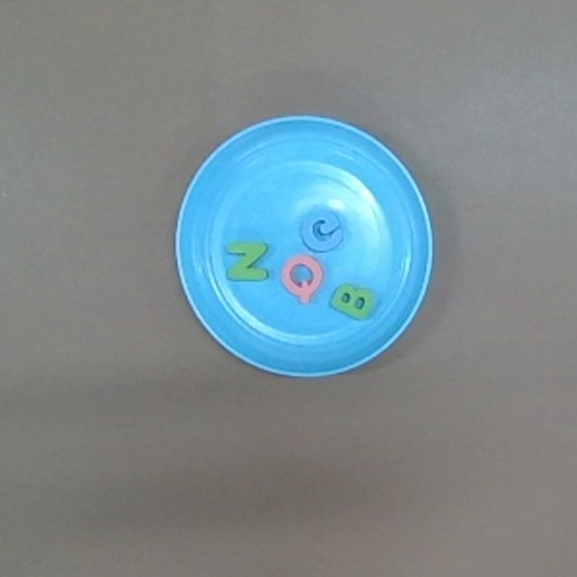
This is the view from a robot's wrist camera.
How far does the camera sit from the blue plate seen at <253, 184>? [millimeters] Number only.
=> 585
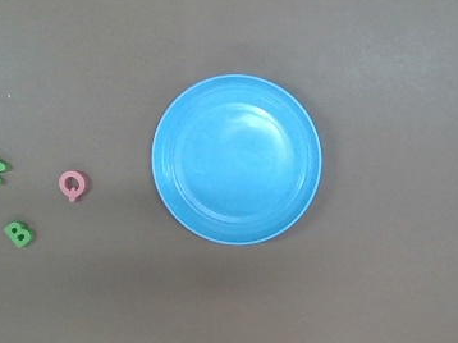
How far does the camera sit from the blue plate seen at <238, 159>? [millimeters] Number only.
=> 596
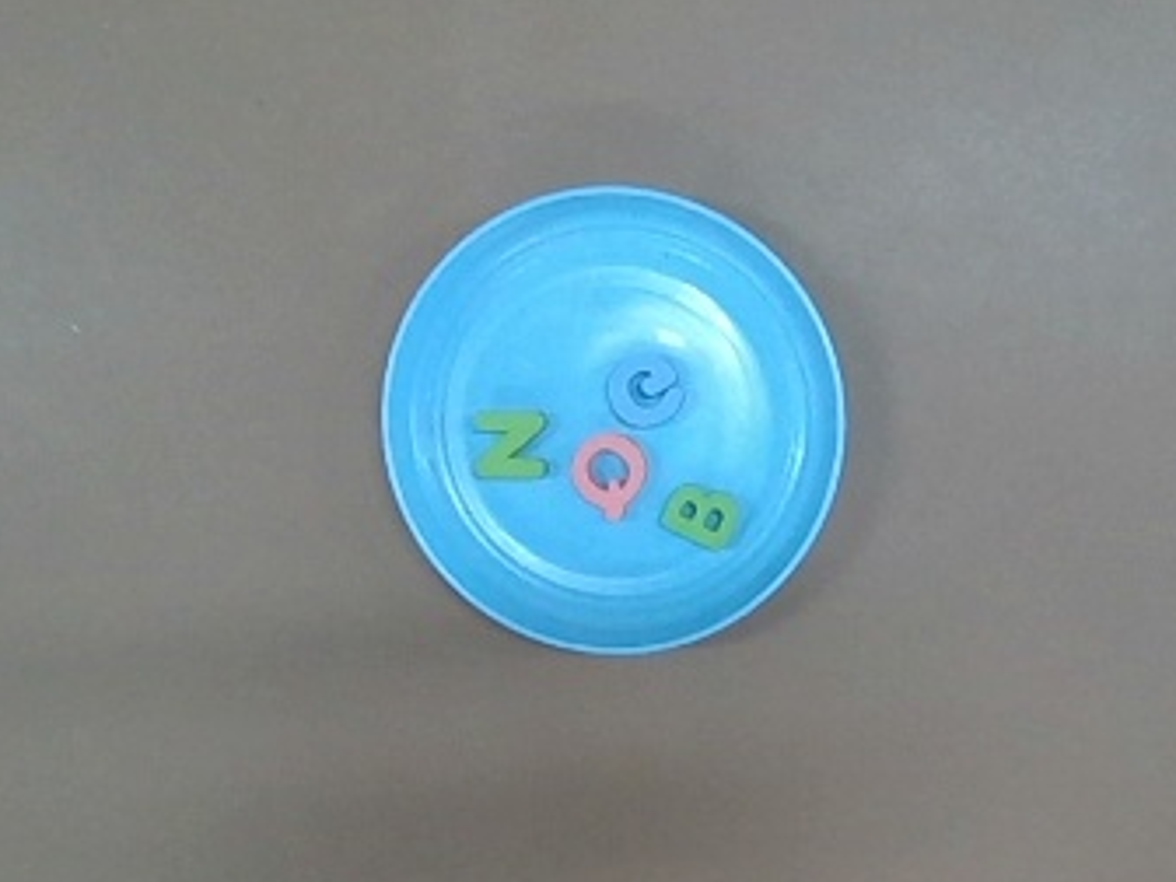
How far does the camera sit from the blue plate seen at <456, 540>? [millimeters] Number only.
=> 596
